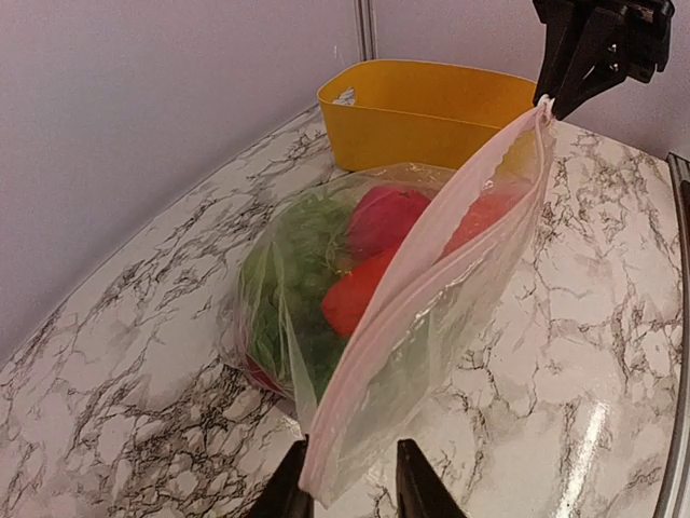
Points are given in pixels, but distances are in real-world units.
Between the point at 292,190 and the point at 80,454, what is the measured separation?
433 millimetres

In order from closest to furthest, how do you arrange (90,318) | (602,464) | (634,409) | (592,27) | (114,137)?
(592,27), (602,464), (634,409), (90,318), (114,137)

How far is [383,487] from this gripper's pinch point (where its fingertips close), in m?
0.195

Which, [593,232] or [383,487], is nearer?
[383,487]

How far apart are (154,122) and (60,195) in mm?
178

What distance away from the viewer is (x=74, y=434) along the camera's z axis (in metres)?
0.280

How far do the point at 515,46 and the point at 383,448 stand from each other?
0.754 meters

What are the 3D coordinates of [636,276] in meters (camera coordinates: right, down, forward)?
(0.344, 0.013, 0.347)

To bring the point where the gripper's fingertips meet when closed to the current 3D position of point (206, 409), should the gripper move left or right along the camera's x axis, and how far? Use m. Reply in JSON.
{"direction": "left", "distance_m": 0.135}

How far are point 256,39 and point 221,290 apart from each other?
0.457 meters

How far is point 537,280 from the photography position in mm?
363

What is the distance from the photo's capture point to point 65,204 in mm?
393

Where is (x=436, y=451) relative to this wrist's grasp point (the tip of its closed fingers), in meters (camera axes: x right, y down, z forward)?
(0.067, 0.095, 0.168)

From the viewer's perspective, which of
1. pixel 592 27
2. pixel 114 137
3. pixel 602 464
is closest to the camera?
pixel 592 27

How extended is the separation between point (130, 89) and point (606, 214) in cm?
69.7

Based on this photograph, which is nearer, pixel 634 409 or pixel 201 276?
pixel 634 409

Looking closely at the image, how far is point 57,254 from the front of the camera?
0.404 metres

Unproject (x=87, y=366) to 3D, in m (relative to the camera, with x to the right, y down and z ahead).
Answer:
(-0.307, 0.116, 0.337)

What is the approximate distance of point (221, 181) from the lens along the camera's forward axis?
0.547m

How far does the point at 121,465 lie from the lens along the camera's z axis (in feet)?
0.857

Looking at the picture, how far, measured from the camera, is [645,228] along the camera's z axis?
15.66 inches

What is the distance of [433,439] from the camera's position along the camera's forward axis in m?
0.268

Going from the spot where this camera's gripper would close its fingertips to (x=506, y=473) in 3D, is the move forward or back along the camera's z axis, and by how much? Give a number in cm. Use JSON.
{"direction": "forward", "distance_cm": 14.7}

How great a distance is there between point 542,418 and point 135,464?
1.211 ft

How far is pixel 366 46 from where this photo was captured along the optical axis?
0.777 metres

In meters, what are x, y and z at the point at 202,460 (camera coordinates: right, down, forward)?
(-0.130, 0.168, 0.268)

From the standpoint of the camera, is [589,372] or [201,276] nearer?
[589,372]
